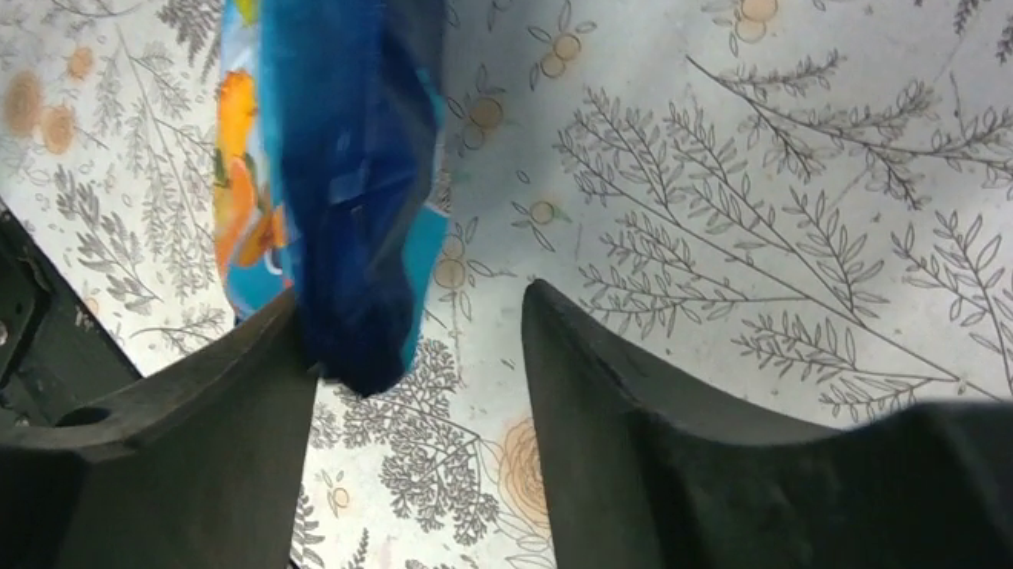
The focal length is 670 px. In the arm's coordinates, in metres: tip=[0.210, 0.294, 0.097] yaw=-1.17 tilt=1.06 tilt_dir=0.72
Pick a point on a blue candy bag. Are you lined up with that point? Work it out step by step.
Blue candy bag: pixel (329, 217)
Where the gripper would land, going straight down: (420, 294)
Offset right in the image: about 0.000 m
Offset up in the image: about 0.014 m
Image right, in the arm's axes = (cos(yaw), sin(yaw)) = (cos(-1.17), sin(-1.17)) = (0.390, -0.921)
Image up, in the arm's axes = (-sin(yaw), cos(yaw)) = (0.921, 0.390)
Move = offset right * image right + offset up * image up = 0.000 * (0.390, -0.921) + 0.014 * (0.921, 0.390) = (0.013, 0.005) m
New position = tip + move = (0.210, 0.294) + (0.013, 0.005) = (0.223, 0.299) m
Distance to move = sqrt(0.013^2 + 0.005^2) = 0.014 m
Lined up (within 0.02 m)? 0.014 < 0.02, so yes
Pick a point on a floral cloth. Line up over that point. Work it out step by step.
Floral cloth: pixel (758, 13)
Where the gripper would land, going straight down: (420, 294)
Offset right in the image: about 0.067 m
Offset up in the image: about 0.084 m
Image right, in the arm's axes = (cos(yaw), sin(yaw)) = (cos(-1.17), sin(-1.17)) = (0.390, -0.921)
Image up, in the arm's axes = (-sin(yaw), cos(yaw)) = (0.921, 0.390)
Move = offset right * image right + offset up * image up = 0.067 * (0.390, -0.921) + 0.084 * (0.921, 0.390) = (0.103, -0.029) m
New position = tip + move = (0.210, 0.294) + (0.103, -0.029) = (0.313, 0.265) m
Distance to move = sqrt(0.103^2 + (-0.029)^2) = 0.107 m
Already lined up (within 0.02 m)? 0.107 >= 0.02, so no
